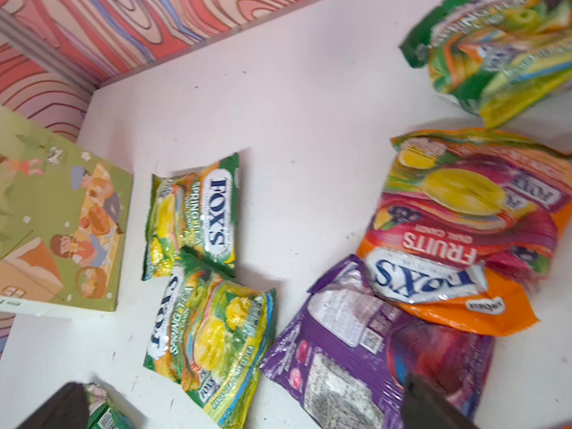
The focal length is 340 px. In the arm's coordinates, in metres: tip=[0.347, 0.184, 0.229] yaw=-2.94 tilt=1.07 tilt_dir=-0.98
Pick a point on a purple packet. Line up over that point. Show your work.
Purple packet: pixel (359, 356)
Where the gripper would land: (381, 395)
Offset right in the image ≈ -0.010 m
Offset up in the image ≈ 0.022 m
Image right, in the arm's axes = (cos(yaw), sin(yaw)) = (cos(-2.94), sin(-2.94)) = (-0.980, -0.200)
Image up, in the arm's axes = (-sin(yaw), cos(yaw)) = (0.200, -0.980)
Move = offset right × image right + offset up × image up = -0.010 × (-0.980, -0.200) + 0.022 × (0.200, -0.980) = (0.014, -0.020) m
Goal = tip + move = (0.347, 0.184) + (0.014, -0.020) = (0.361, 0.164) m
Distance to move = √(0.014² + (-0.020)²) = 0.024 m
Lined up before moving (within 0.02 m)? 0.024 ≥ 0.02, so no
